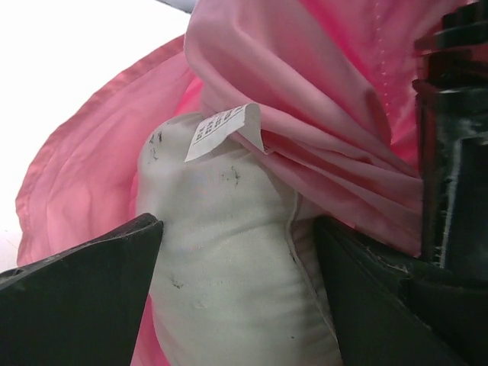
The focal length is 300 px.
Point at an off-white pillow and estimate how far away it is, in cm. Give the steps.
Position in the image: (221, 297)
Edges: (158, 256), (311, 232)
Apparent size = sqrt((311 - 158)^2 + (256 - 232)^2) = 155 px
True size: about 6.8 cm
Distance = focal length * true size / apparent size = 300 * 6.8 / 155 = 13.2 cm
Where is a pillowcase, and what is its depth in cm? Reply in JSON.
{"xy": [305, 91], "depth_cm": 11.2}
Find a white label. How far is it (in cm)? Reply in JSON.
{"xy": [221, 130], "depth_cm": 10.7}
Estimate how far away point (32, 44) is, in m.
0.455
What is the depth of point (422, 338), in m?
0.062
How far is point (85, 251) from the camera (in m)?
0.082
